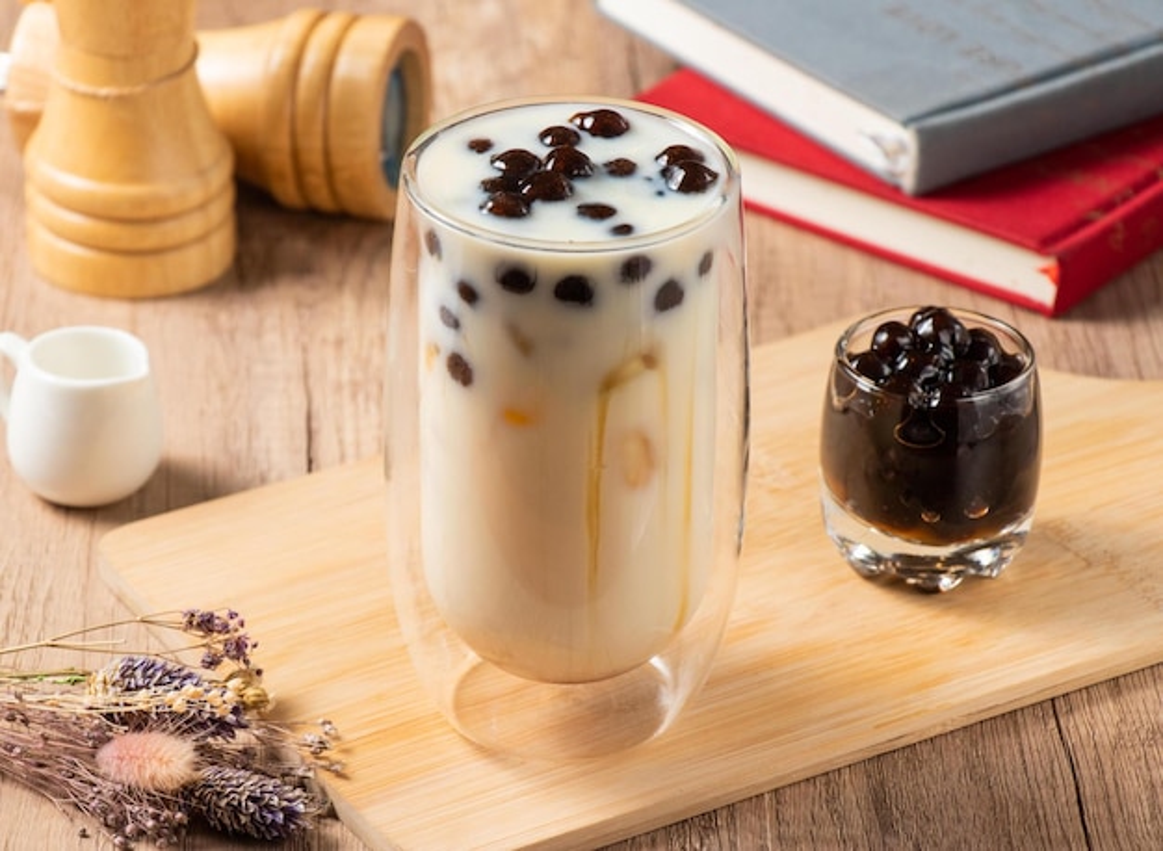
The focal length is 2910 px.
Who is nearer to the camera, the brown sugar pearl in small glass at (931,445) or the glass rim at (567,244)? The glass rim.
Do you know how wide the tall glass of boba milk tea is? Use millimetres. 77 mm.
What's the grasp width for the brown sugar pearl in small glass at (931,445)? Use millimetres. 52 mm.
Any idea how far the brown sugar pearl in small glass at (931,445) is from the glass rim at (567,244)? Use millimetres. 133 mm.
What is the longest dimension of the tall glass of boba milk tea? Use millimetres. 143 mm.
Depth estimate for the clear glass base at (563,712), please. Use millimetres. 682 mm.
